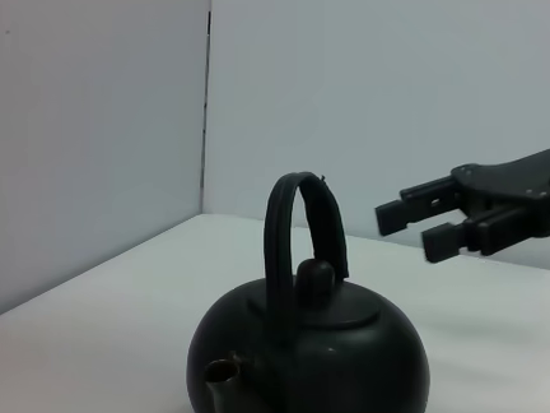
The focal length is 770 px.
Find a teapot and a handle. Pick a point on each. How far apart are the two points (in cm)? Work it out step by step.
Teapot: pixel (310, 377), depth ≈ 37.3 cm
Handle: pixel (318, 199), depth ≈ 44.0 cm
Gap across the image ≈ 8.9 cm
Depth gap = 44.0 − 37.3 = 6.7 cm
Straight-line distance = √(gap across the image² + depth gap²) = √(8.9² + 6.7²) = 11.1 cm
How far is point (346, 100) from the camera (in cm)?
81.4
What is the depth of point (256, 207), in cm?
88.1
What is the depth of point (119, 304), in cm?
62.5
